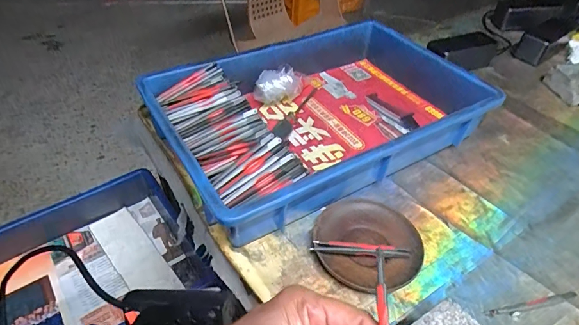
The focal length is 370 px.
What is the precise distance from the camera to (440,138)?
494 millimetres

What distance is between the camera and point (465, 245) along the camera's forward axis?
1.359 ft

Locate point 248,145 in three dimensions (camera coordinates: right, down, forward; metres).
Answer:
(-0.049, -0.020, 0.446)

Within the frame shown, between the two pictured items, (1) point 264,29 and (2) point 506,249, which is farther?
(1) point 264,29

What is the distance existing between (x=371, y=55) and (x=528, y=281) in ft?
1.484

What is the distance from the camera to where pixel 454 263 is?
15.66 inches

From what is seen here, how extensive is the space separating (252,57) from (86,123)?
1009mm

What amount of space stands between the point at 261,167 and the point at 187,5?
1.520 metres

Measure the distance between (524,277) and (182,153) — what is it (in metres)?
0.387

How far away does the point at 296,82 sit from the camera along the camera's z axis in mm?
575

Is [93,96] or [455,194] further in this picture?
[93,96]

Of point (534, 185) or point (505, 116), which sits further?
point (505, 116)

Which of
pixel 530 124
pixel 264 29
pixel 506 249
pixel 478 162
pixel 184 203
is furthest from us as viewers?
pixel 264 29

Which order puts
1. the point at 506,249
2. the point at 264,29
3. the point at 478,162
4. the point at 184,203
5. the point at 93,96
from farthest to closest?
1. the point at 93,96
2. the point at 264,29
3. the point at 478,162
4. the point at 184,203
5. the point at 506,249

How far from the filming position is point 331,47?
0.647 m

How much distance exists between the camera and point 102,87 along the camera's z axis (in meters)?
1.440

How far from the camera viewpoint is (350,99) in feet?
1.987

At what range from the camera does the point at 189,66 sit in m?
0.509

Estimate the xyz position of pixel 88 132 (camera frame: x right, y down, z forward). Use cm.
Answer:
(-69.2, -10.3, 128.5)

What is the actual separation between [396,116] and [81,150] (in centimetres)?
108.3

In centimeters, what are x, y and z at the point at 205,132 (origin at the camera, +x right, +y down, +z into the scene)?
(-10.5, -3.8, 46.7)

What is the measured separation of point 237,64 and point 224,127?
13.0cm

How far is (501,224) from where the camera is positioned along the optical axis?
43.9 centimetres
